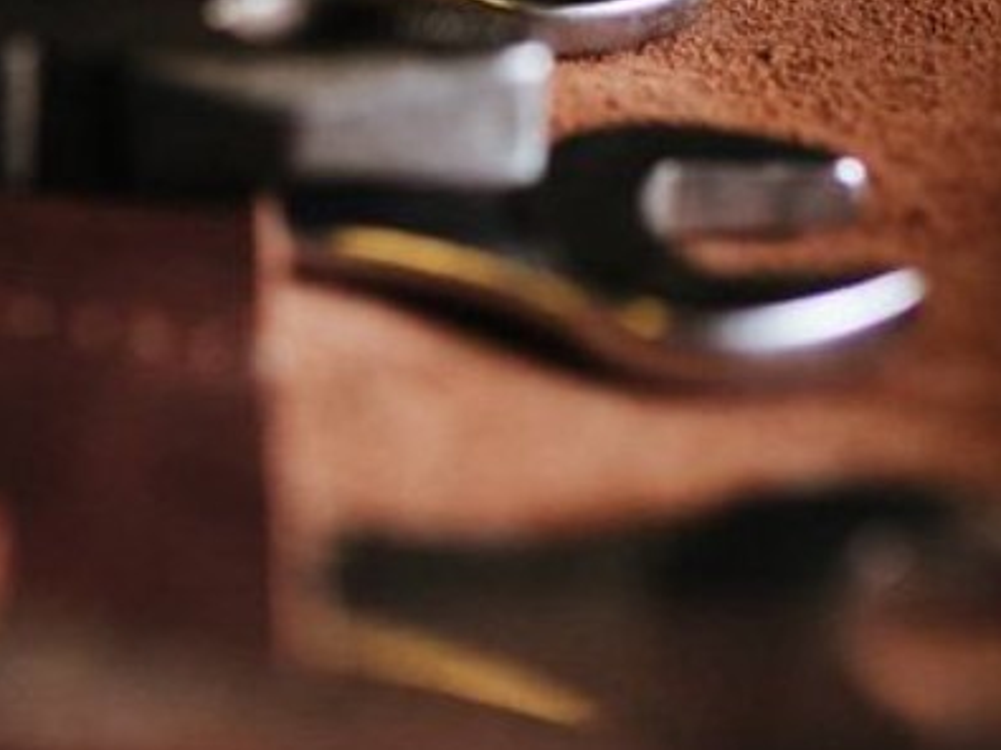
What's the camera's distance to the dark metal tool at x=629, y=249, in cm? Leave out the unit. 31.4
